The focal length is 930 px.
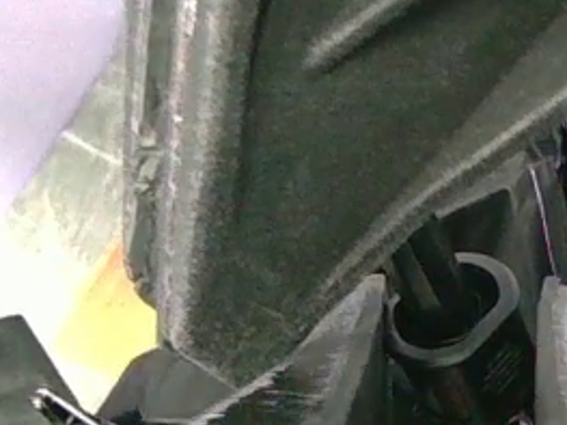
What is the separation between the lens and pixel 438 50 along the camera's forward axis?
3.90 inches

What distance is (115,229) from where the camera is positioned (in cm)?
63.5

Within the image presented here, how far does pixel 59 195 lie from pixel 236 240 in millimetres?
596

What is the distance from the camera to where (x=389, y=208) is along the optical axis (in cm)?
10.5

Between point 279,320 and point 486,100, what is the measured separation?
34 millimetres

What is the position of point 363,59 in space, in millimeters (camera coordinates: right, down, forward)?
(8, -16, 96)

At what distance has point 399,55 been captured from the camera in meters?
0.097

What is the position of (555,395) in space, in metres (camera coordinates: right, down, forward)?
(0.029, 0.020, 0.098)

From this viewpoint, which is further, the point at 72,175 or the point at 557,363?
the point at 72,175

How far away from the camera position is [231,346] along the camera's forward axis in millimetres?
103

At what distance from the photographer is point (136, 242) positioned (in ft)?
0.365

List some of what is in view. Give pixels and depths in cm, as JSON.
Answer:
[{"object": "black collar", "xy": [464, 333], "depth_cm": 13.6}]

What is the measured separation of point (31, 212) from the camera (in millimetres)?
680

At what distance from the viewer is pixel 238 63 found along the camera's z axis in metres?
0.088

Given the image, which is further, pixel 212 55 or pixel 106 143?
pixel 106 143
